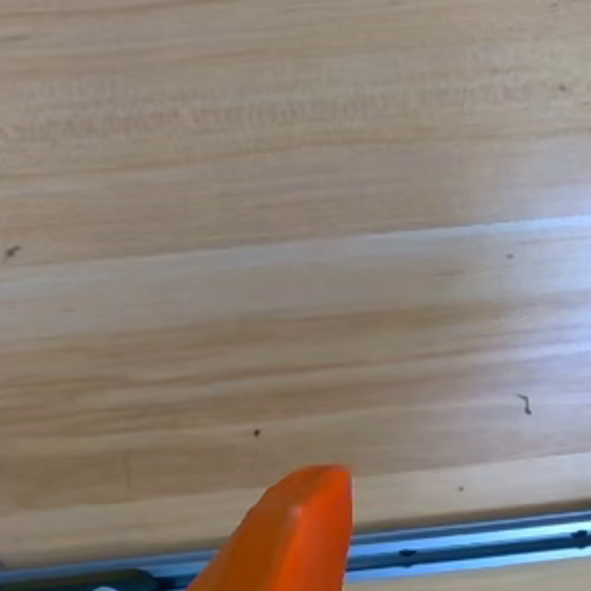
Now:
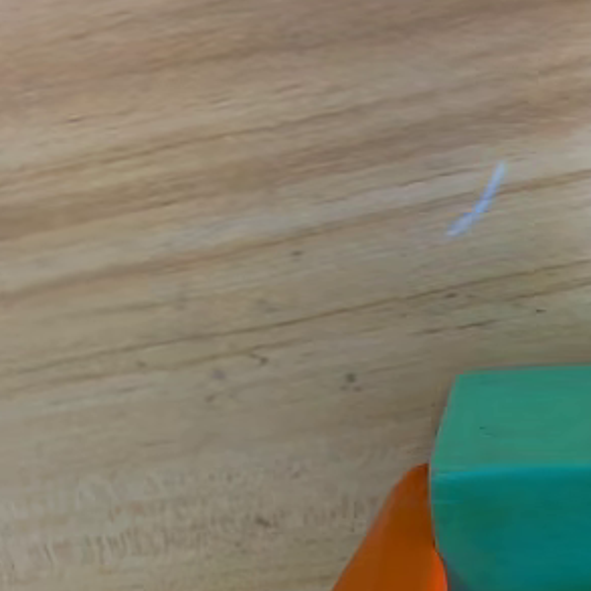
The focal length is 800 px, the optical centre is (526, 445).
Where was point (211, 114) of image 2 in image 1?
out of view
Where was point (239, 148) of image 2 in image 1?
out of view
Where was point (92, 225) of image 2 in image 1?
out of view
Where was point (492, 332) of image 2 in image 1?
out of view
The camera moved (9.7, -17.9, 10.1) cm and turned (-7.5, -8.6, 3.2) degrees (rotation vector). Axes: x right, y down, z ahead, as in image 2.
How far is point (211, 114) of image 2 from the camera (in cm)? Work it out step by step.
In image 1: out of view, so can't triangulate
Depth ~ 12.5 cm
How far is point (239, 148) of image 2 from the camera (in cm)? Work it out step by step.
In image 1: out of view, so can't triangulate
Depth ~ 12.7 cm
